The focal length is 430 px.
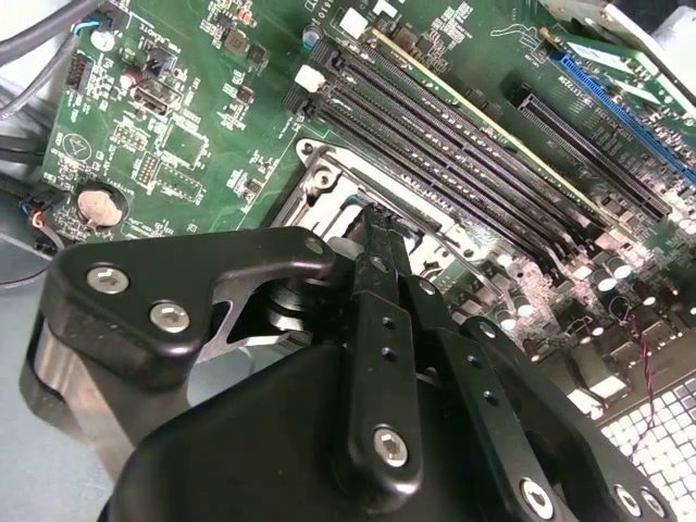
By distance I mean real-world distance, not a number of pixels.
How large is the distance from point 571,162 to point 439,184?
0.058 meters

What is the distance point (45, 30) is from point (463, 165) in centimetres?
15.8

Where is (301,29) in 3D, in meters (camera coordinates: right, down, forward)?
(-0.017, -0.086, 0.161)

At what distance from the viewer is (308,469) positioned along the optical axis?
0.201 ft

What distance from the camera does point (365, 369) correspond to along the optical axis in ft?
0.247

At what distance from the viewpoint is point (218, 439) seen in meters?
0.059

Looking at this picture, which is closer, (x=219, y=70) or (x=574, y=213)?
(x=219, y=70)

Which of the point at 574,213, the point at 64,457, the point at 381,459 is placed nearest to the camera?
the point at 381,459

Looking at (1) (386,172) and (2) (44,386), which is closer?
(2) (44,386)

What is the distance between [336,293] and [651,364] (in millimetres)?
204

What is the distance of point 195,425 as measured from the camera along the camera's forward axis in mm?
60

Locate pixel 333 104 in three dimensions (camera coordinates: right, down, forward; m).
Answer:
(-0.005, -0.063, 0.175)

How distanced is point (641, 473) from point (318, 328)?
7.5cm

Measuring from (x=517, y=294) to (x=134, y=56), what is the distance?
0.687 ft

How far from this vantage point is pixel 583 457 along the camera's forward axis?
0.082m

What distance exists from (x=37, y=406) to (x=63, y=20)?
12.1 centimetres

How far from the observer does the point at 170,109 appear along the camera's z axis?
173 mm

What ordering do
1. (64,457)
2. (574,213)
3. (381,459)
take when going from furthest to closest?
(574,213)
(64,457)
(381,459)

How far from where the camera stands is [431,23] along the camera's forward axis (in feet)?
0.519

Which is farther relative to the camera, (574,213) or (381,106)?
(574,213)

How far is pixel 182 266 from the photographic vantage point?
3.20 inches

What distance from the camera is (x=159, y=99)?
16.5 centimetres

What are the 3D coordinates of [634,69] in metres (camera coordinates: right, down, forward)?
(0.070, -0.046, 0.104)
